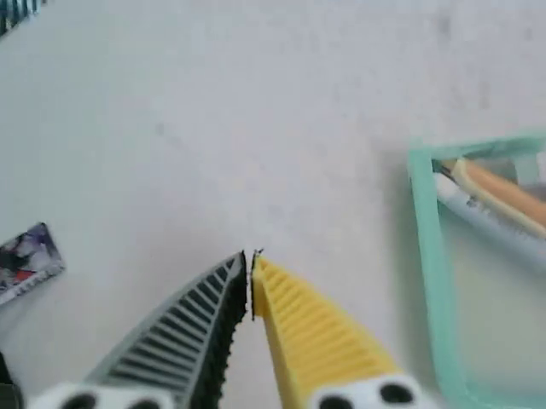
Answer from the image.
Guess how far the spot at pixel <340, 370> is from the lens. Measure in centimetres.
Approx. 8.5 centimetres.
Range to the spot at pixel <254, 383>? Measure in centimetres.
Approx. 22.0 centimetres.
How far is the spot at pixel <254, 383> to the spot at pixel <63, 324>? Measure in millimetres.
Approx. 160 millimetres.
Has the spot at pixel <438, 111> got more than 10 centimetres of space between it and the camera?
Yes.
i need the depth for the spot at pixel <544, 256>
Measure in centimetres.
Approx. 17.8 centimetres.
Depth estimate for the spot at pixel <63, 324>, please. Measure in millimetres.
Approx. 287 millimetres.
